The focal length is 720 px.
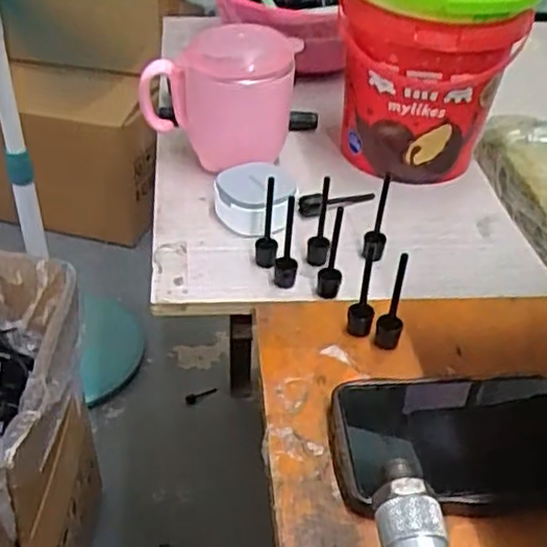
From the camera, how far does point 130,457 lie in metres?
1.217

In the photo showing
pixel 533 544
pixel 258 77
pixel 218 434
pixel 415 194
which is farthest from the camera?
pixel 218 434

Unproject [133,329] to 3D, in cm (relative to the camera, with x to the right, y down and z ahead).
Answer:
(-28.9, 11.7, 148.5)

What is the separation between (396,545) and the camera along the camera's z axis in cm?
24.5

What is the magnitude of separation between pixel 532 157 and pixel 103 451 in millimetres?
1062

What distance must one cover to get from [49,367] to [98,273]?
2.764ft

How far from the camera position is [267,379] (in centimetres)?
39.8

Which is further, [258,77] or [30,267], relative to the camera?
[30,267]

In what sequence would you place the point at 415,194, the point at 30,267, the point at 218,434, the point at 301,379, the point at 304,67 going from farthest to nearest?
the point at 218,434
the point at 30,267
the point at 304,67
the point at 415,194
the point at 301,379

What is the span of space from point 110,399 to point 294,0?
86.7 centimetres

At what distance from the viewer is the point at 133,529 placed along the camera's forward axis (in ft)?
3.660

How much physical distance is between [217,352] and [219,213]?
3.113 feet

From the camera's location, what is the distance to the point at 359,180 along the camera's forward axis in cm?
55.8

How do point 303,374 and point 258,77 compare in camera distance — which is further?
point 258,77

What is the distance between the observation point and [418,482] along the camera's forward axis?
260 mm

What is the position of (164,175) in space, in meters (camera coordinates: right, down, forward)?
(-0.084, -0.075, 0.562)

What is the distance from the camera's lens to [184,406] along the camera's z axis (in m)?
1.322

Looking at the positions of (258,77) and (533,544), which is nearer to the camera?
(533,544)

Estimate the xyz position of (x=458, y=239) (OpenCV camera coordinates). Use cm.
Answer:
(13.1, -2.4, 51.5)

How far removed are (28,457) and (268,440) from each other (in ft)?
1.326

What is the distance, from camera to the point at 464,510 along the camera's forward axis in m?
0.334

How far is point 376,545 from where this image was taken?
0.321m

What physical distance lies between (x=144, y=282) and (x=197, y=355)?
213mm
